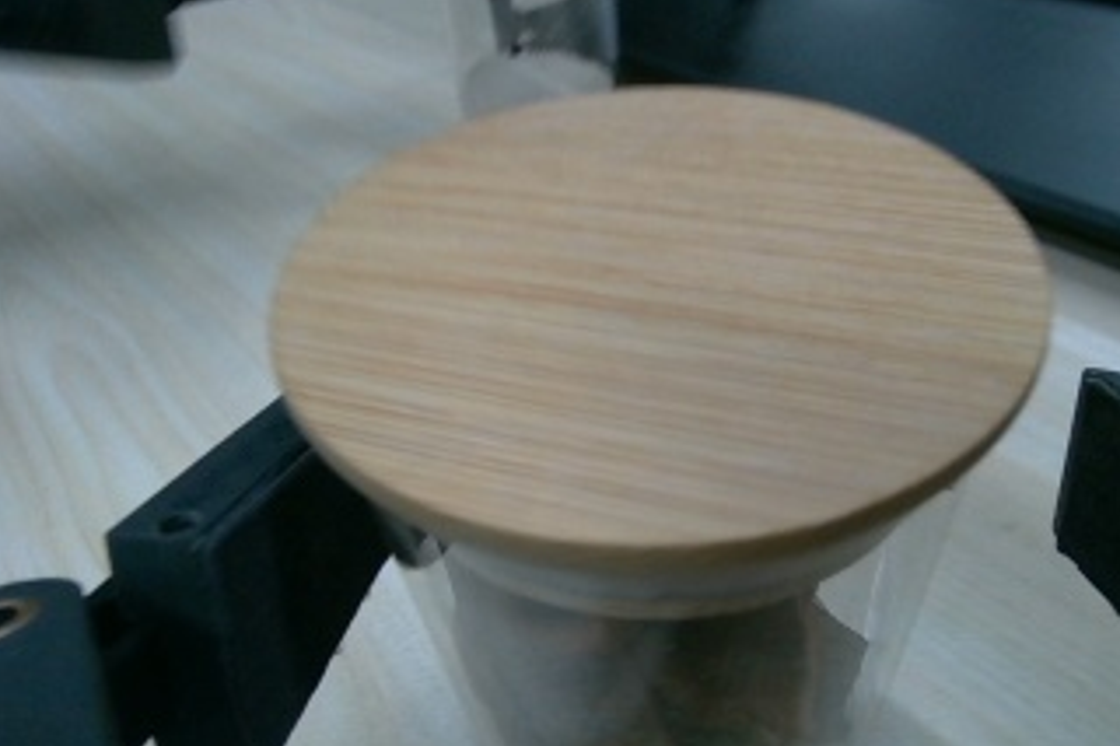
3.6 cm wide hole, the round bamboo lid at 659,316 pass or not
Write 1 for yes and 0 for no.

0

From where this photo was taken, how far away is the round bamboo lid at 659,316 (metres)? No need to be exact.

0.06 m, roughly.

